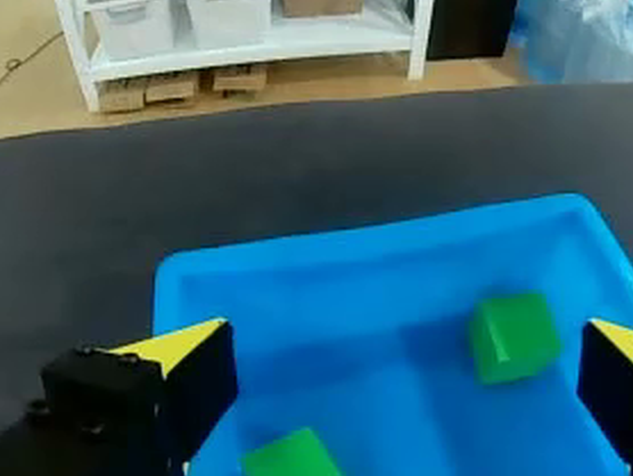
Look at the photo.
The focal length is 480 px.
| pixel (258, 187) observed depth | 28.3 centimeters |
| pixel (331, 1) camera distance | 142.0 centimeters |
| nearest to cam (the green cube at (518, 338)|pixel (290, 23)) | the green cube at (518, 338) |
